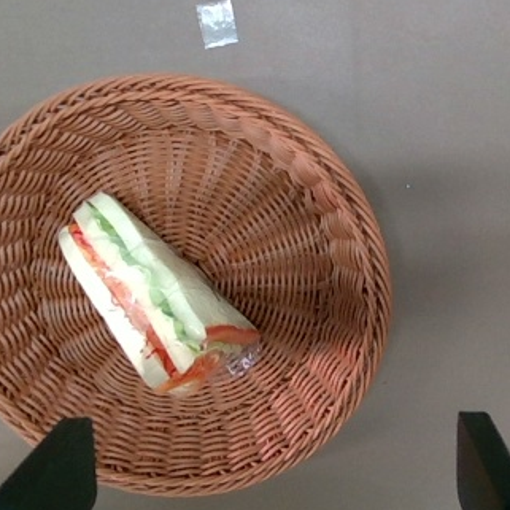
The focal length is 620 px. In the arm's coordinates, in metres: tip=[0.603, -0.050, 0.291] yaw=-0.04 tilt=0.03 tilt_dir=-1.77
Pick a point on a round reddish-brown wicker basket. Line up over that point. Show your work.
Round reddish-brown wicker basket: at (280, 189)
Spot straight below the gripper: (300, 194)
Error right in the picture ~ -0.013 m
Error up in the picture ~ 0.003 m
Picture right, in the arm's axes = (cos(yaw), sin(yaw)) = (cos(-0.04), sin(-0.04)) = (0.999, -0.040)
Picture up, in the arm's axes = (-sin(yaw), cos(yaw)) = (0.040, 0.999)
Move = error right * picture right + error up * picture up = -0.013 * (0.999, -0.040) + 0.003 * (0.040, 0.999) = (-0.013, 0.004) m
Target = tip + move = (0.603, -0.050) + (-0.013, 0.004) = (0.590, -0.046) m
Distance to move = sqrt((-0.013)**2 + 0.004**2) = 0.014 m
Lined up already (within 0.02 m)? 0.014 < 0.02, so yes
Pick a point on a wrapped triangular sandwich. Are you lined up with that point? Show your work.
Wrapped triangular sandwich: at (156, 297)
Spot straight below the gripper: (300, 194)
Error right in the picture ~ -0.081 m
Error up in the picture ~ -0.042 m
Picture right, in the arm's axes = (cos(yaw), sin(yaw)) = (cos(-0.04), sin(-0.04)) = (0.999, -0.040)
Picture up, in the arm's axes = (-sin(yaw), cos(yaw)) = (0.040, 0.999)
Move = error right * picture right + error up * picture up = -0.081 * (0.999, -0.040) + (-0.042) * (0.040, 0.999) = (-0.083, -0.039) m
Target = tip + move = (0.603, -0.050) + (-0.083, -0.039) = (0.520, -0.089) m
Distance to move = sqrt((-0.083)**2 + (-0.039)**2) = 0.092 m
Lined up (within 0.02 m)? 0.092 >= 0.02, so no
